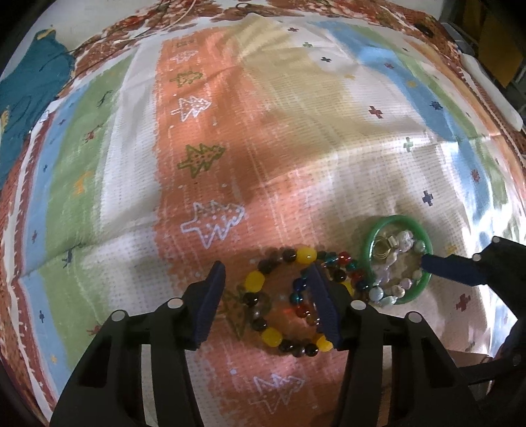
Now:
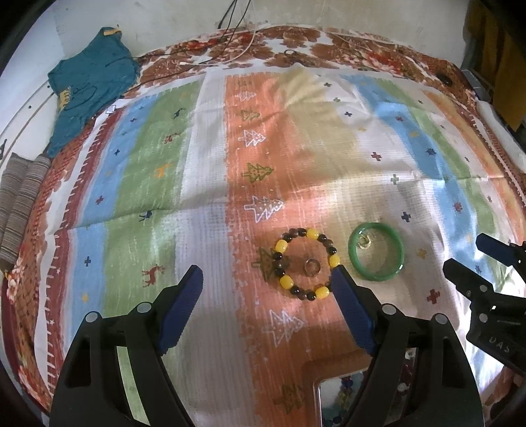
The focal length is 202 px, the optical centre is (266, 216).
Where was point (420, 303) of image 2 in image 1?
[448, 313]
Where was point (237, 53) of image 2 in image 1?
[179, 16]
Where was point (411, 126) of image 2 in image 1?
[406, 74]
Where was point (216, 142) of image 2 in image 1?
[143, 123]
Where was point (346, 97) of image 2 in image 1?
[319, 41]
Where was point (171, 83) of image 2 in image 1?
[103, 66]
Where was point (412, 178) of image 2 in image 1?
[428, 141]
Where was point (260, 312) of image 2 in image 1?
[241, 383]
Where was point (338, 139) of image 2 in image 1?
[319, 91]
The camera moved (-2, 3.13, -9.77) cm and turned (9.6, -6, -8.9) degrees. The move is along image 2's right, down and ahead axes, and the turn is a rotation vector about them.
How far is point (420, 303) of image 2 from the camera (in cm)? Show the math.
Same point in image 1: (448, 313)
Lens distortion: too large to triangulate
Depth ≈ 17.5 cm
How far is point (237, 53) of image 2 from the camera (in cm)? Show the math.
Same point in image 1: (179, 16)
Lens distortion: too large to triangulate
Depth ≈ 48.9 cm
